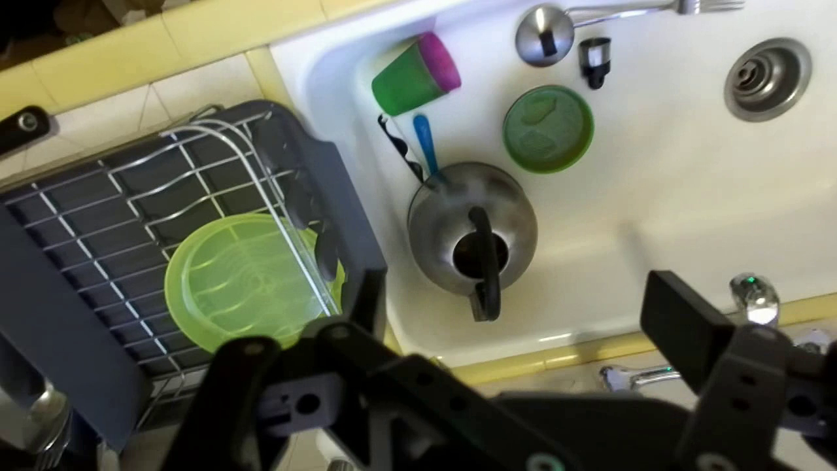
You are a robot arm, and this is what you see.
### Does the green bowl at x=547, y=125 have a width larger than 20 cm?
No

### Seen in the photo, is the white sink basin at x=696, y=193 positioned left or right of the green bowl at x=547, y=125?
Right

